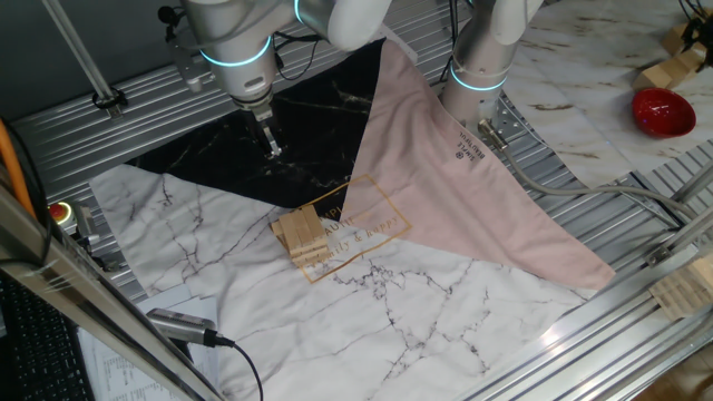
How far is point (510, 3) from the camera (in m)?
0.90
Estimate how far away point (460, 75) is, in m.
1.10
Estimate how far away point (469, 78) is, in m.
1.09
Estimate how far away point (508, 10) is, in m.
0.91
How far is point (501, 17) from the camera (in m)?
0.92
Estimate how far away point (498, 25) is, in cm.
94.3
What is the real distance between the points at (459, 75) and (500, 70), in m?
0.09
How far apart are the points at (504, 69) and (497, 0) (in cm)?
19.7
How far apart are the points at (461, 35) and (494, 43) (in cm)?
8.1
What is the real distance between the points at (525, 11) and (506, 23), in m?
0.04
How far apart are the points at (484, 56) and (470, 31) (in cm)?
5.5
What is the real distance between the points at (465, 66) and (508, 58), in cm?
8.8
